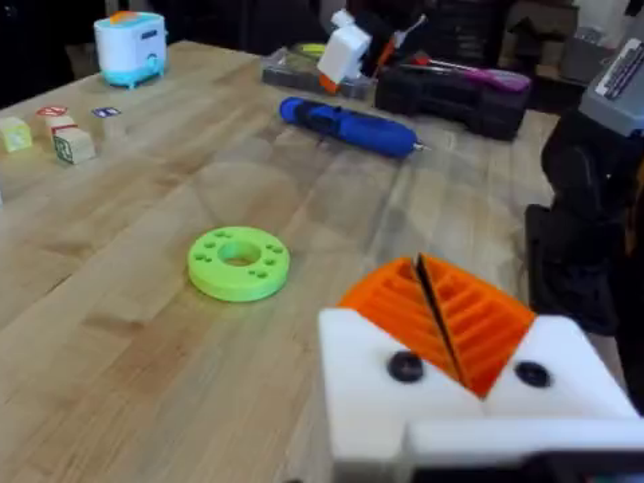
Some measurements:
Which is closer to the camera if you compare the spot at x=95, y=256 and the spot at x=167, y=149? spot at x=95, y=256
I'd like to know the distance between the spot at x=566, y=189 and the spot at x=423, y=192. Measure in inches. 7.2
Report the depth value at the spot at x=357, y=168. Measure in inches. 24.9
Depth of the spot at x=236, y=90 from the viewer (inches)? 32.2
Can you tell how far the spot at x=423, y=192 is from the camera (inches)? 23.6
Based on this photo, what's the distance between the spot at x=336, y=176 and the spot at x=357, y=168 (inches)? 1.6
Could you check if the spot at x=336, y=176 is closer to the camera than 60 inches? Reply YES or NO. YES
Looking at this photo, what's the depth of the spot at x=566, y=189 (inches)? 17.5
